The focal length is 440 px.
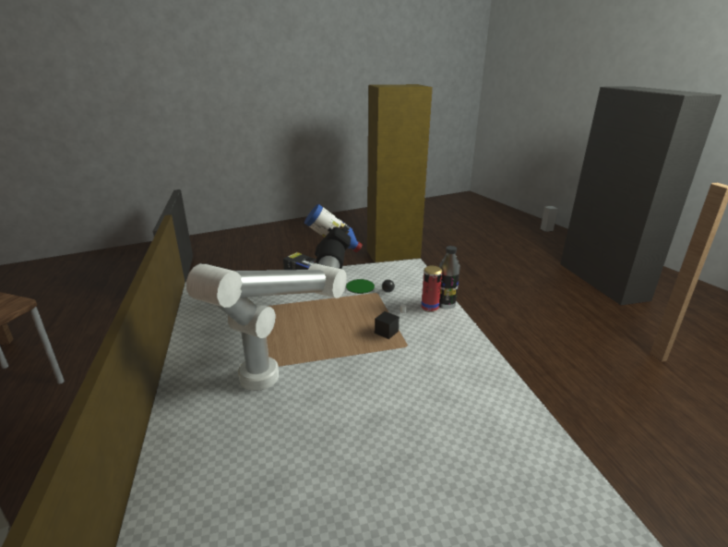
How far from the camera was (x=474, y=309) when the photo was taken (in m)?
2.85

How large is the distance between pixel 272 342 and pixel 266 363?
0.17m

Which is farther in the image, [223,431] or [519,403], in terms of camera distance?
[519,403]

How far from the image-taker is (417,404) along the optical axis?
3.233 ft

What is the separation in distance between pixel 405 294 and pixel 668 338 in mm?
1729

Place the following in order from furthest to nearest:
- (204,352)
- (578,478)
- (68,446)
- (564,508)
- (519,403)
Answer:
(204,352) > (519,403) > (578,478) > (564,508) > (68,446)

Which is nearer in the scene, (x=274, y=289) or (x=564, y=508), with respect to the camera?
(x=564, y=508)

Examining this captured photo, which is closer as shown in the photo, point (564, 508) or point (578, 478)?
point (564, 508)

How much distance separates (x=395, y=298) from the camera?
140.4 cm

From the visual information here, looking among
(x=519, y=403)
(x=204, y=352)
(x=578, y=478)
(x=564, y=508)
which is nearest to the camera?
(x=564, y=508)

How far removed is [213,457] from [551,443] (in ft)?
2.19

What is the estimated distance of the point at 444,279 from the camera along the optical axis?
4.297 ft

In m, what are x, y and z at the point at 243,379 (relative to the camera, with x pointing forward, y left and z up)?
(1.011, 0.276, -0.241)

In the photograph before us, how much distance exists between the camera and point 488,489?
795mm

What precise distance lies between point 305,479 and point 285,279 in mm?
393

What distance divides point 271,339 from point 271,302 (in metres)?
0.20

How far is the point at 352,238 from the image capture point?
126.3 centimetres

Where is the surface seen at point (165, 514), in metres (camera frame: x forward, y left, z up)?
(0.748, 0.336, -0.407)

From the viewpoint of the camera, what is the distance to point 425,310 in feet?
4.37

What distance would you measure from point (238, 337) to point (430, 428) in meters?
0.58

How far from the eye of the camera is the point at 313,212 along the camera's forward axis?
123.5 centimetres

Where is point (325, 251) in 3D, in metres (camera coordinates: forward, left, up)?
(1.116, 0.098, 0.055)

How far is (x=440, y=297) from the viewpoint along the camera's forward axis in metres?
1.34
